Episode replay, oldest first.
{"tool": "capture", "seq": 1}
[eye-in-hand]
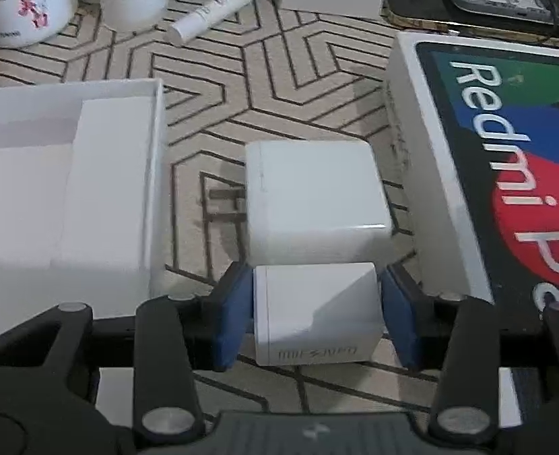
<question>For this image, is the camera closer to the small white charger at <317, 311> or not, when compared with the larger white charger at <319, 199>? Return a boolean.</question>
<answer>true</answer>
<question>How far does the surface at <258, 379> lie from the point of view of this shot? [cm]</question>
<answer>Approximately 17.9 centimeters.</answer>
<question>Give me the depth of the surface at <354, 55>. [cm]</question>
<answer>I'd say 29.9 centimeters.</answer>
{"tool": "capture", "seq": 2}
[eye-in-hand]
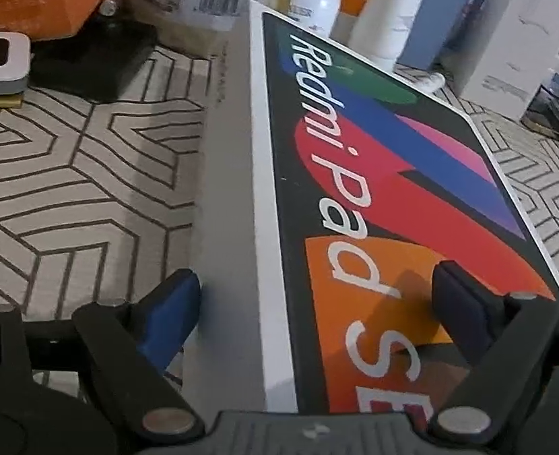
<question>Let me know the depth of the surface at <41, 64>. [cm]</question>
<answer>Around 27.3 centimeters.</answer>
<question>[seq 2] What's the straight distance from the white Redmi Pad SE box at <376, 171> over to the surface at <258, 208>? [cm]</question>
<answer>Approximately 6.7 centimeters.</answer>
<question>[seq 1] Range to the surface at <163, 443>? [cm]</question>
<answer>Its depth is about 6.2 centimeters.</answer>
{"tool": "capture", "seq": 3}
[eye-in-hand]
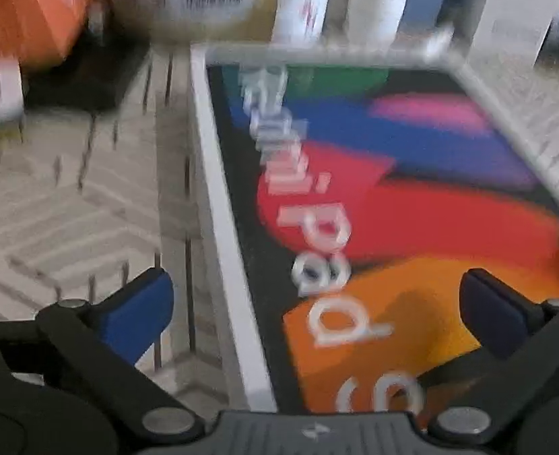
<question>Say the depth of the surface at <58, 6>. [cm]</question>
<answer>The surface at <58, 6> sits about 28.0 centimeters away.</answer>
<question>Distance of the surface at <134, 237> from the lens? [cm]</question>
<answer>Estimated at 22.4 centimeters.</answer>
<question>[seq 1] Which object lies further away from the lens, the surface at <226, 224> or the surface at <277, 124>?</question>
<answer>The surface at <277, 124> is more distant.</answer>
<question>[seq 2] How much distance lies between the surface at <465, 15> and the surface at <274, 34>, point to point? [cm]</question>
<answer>About 30.4 centimeters.</answer>
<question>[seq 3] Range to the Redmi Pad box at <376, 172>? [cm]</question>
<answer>Roughly 21.4 centimeters from the viewpoint.</answer>
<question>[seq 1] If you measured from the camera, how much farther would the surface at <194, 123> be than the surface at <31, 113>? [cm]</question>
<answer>The surface at <194, 123> is 3.4 centimeters farther back.</answer>
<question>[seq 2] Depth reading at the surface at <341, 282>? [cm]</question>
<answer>13.9 centimeters.</answer>
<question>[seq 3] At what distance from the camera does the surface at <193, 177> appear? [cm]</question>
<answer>That's 25.7 centimeters.</answer>
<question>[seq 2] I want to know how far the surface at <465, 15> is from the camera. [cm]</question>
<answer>Estimated at 44.0 centimeters.</answer>
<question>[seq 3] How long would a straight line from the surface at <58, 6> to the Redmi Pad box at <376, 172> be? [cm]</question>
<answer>Around 23.0 centimeters.</answer>
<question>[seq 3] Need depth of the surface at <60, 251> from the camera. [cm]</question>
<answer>Somewhere near 21.1 centimeters.</answer>
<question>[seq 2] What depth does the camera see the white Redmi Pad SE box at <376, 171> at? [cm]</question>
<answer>Roughly 19.0 centimeters.</answer>
